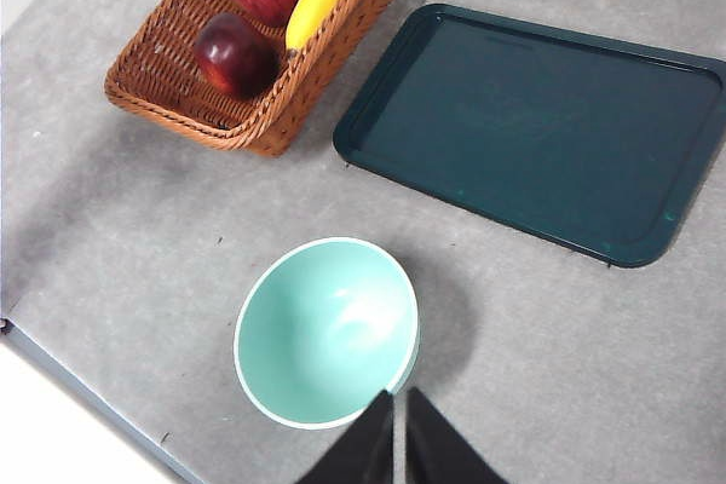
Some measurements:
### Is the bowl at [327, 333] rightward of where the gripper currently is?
no

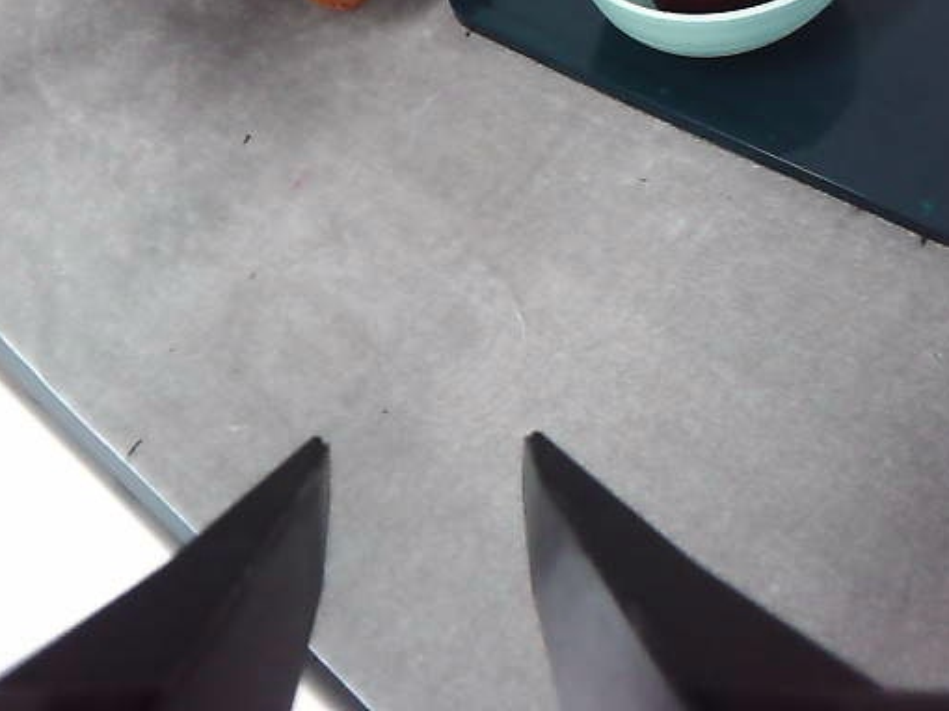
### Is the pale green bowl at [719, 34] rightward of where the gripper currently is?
yes

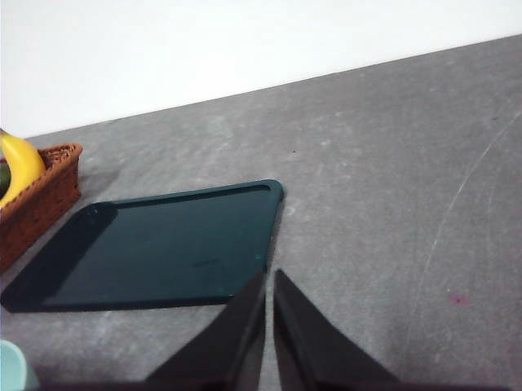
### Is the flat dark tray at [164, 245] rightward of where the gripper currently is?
no

